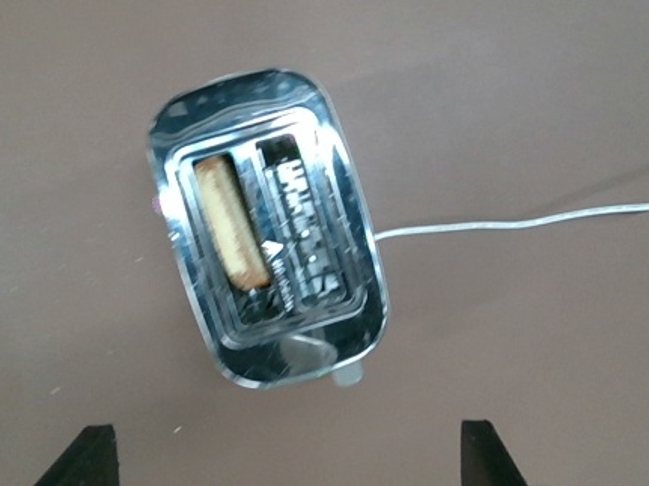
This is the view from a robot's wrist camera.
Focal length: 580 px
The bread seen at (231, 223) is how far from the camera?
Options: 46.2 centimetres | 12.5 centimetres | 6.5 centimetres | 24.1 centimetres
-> 46.2 centimetres
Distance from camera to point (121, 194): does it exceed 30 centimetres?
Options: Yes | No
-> Yes
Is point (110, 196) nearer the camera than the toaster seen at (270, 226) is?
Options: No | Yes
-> No
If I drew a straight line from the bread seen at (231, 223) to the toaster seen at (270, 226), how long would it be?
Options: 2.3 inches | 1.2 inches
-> 1.2 inches
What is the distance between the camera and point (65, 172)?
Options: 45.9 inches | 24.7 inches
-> 24.7 inches
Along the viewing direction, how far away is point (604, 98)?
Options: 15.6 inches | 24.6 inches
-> 24.6 inches
